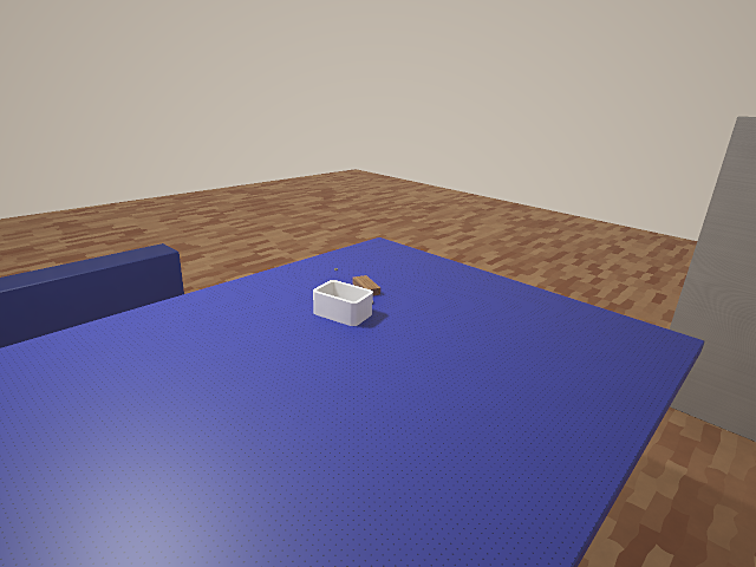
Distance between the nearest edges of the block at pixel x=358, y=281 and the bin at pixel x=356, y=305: 6 centimeters
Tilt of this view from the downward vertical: 67°
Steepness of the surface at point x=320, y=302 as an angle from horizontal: 90°
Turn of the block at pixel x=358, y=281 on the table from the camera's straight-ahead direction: 27°
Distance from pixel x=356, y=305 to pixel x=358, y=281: 20 centimeters
